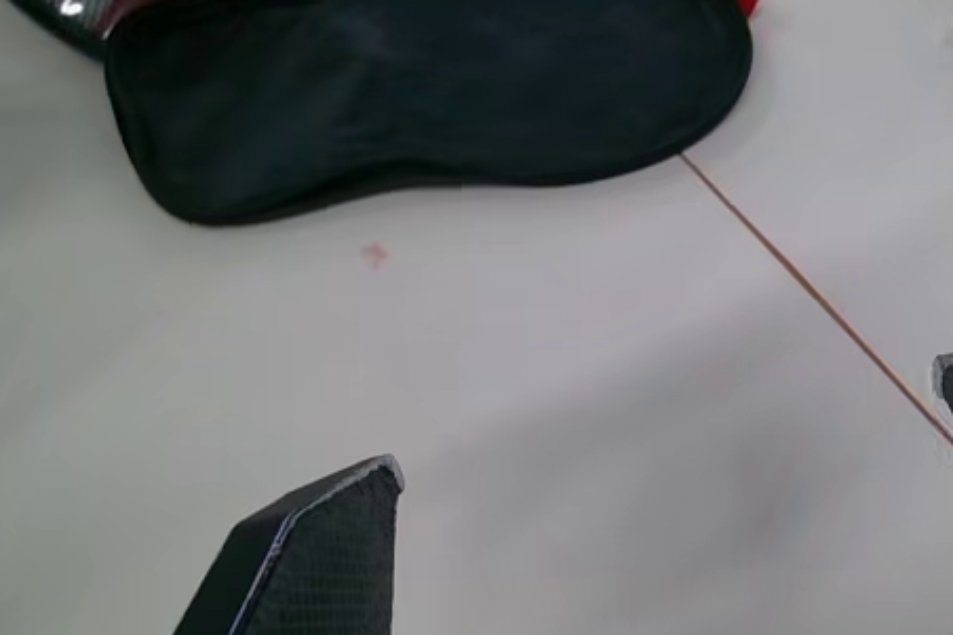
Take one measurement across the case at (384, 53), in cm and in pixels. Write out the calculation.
Real size ≈ 28.1 cm
Endpoints: (105, 88), (741, 10)
Size in the image = √((741 - 105)² + (88 - 10)²) = 641 px
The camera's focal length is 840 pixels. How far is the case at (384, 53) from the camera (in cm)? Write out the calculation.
Distance = focal length × real size / size in the image = 840 × 28.1 / 641 = 36.8 cm
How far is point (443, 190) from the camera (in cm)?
32.1
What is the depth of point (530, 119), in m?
0.347
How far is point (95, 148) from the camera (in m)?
0.306
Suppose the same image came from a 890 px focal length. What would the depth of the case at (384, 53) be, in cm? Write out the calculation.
Distance = focal length × real size / size in the image = 890 × 28.1 / 641 = 39.0 cm
